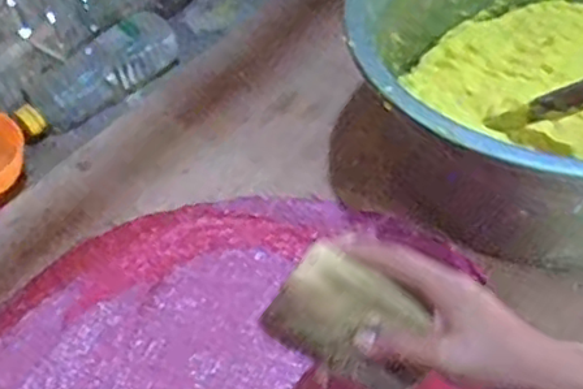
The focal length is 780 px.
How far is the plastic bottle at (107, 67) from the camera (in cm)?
97.7
